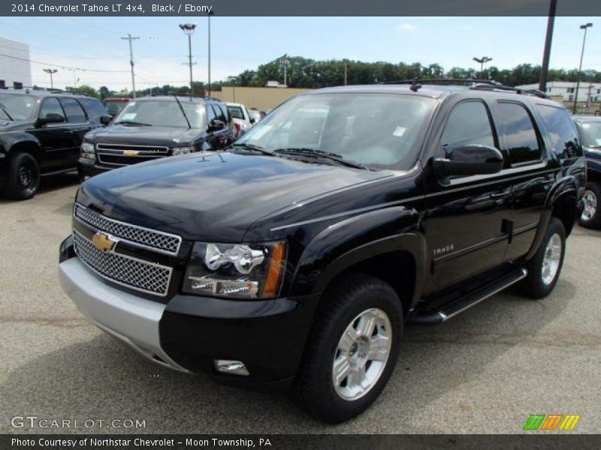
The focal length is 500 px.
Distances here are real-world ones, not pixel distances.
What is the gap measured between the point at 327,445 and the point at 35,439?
1.54 m

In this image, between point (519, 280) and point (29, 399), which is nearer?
point (29, 399)

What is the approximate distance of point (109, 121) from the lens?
9.88 metres

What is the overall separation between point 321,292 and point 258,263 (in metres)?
0.35

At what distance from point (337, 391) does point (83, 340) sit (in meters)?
2.04

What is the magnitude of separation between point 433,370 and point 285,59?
77.0 metres

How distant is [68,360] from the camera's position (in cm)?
341

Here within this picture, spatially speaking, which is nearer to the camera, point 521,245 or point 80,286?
point 80,286

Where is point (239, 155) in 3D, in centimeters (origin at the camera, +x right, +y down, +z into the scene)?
(-45, -51, 366)

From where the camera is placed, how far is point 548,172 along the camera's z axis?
4559 mm

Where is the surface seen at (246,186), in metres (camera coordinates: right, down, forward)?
(-0.30, -0.22, 2.78)

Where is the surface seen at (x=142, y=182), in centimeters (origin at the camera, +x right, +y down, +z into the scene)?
(-92, -25, 291)

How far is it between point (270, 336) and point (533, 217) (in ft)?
10.1

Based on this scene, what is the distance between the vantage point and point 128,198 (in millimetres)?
2705

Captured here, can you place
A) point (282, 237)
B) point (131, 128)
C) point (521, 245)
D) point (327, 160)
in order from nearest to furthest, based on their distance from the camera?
point (282, 237) → point (327, 160) → point (521, 245) → point (131, 128)

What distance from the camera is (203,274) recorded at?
7.77 feet

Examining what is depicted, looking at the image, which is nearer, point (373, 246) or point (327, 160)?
point (373, 246)

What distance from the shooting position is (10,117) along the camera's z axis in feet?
29.7

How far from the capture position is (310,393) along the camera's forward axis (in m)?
2.58

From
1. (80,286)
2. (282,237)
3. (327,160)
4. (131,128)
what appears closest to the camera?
(282,237)

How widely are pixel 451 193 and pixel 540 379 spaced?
56.9 inches

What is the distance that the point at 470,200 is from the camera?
3.53m

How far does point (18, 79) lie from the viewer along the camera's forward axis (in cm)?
6656
